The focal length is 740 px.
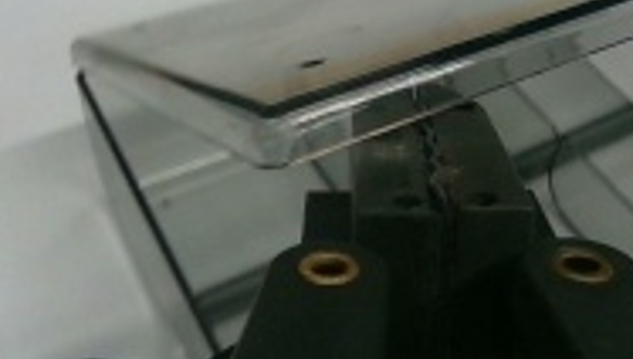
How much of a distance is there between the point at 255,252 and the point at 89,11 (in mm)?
117

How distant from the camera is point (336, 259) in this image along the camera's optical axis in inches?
2.91

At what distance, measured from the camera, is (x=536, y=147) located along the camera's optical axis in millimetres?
239

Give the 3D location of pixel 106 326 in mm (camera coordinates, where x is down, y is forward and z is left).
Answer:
(37, 192, 53)

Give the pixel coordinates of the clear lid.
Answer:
[502,1]

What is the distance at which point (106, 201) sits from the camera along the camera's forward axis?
21.5 centimetres

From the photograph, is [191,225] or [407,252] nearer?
[407,252]

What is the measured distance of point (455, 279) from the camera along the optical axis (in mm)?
79

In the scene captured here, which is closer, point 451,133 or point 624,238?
point 451,133

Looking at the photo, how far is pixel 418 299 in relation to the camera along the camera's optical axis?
79 millimetres

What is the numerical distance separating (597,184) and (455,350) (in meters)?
0.17

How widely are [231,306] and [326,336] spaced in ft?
0.45

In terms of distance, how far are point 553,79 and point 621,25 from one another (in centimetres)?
16.6

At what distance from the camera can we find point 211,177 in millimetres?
222

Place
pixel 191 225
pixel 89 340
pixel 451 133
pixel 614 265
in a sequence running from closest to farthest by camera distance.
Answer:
pixel 614 265 → pixel 451 133 → pixel 89 340 → pixel 191 225

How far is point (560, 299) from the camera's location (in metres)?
0.07

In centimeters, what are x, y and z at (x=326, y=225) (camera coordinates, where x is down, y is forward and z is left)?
(0.5, 8.7, -0.1)

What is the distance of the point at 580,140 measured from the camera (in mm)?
244
